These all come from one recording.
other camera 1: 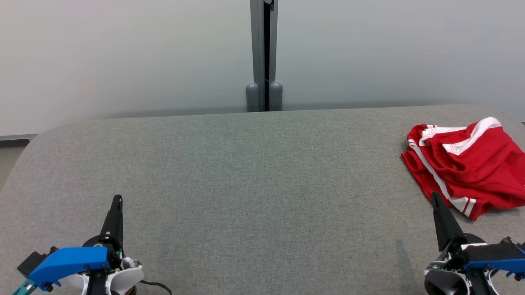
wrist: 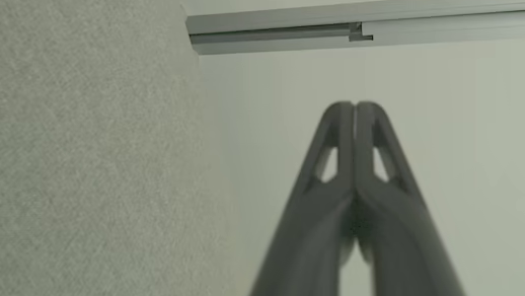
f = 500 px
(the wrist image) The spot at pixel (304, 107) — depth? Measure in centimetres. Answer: 77.6 cm
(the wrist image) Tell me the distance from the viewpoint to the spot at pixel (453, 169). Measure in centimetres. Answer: 78.4 cm
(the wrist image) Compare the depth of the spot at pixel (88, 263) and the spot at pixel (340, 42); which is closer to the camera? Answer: The spot at pixel (88, 263)
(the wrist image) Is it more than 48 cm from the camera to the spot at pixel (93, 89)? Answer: Nope
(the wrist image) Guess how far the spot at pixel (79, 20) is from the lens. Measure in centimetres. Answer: 27.3 cm
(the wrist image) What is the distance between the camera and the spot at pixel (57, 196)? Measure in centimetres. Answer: 25.5 cm
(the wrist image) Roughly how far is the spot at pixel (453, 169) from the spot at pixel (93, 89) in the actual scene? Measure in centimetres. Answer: 64.3 cm
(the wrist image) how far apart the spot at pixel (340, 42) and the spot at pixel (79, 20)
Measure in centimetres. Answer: 48.3 cm
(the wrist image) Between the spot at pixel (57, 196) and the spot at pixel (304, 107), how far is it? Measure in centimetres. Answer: 55.1 cm
